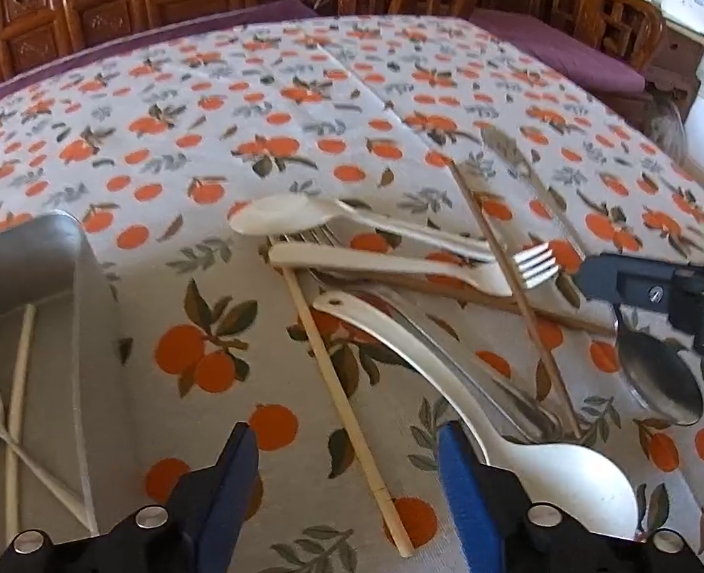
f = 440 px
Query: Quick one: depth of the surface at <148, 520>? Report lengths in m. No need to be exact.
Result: The surface at <148, 520> sits about 0.07 metres away.
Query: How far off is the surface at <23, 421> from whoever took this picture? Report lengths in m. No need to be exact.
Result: It's 0.16 metres away.
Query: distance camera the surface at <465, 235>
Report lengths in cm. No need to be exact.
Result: Its depth is about 26 centimetres.
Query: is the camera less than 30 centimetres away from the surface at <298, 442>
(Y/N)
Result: Y
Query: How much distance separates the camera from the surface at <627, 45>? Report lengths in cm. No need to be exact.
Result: The surface at <627, 45> sits about 96 centimetres away.
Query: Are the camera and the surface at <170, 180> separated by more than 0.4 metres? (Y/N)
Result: N
